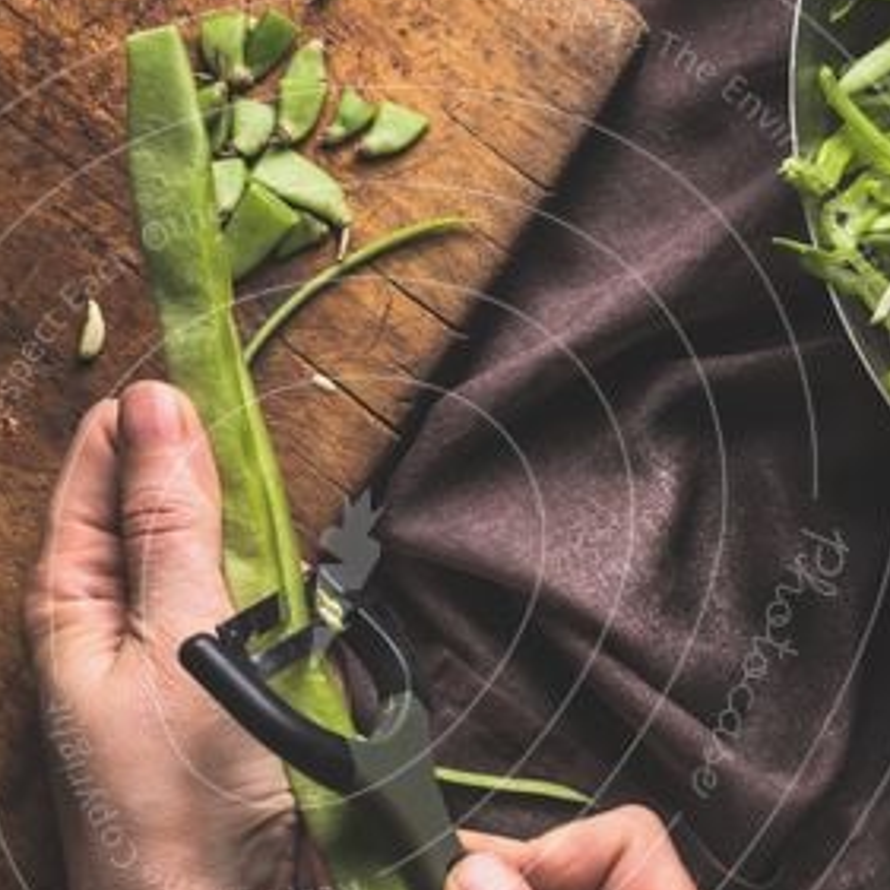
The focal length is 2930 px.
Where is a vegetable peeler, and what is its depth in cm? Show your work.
Location: (327, 752)
Edges: (251, 609), (457, 859)
Size in the image = sqrt((457 - 251)**2 + (859 - 609)**2) = 324 px
Actual size ~ 6.7 cm
Depth = focal length * actual size / size in the image = 2930 * 6.7 / 324 = 60.6 cm
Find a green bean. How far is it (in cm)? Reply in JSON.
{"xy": [270, 571], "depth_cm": 61.5}
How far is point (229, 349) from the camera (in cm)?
61.6
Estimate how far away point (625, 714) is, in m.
0.631
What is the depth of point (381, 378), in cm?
62.9
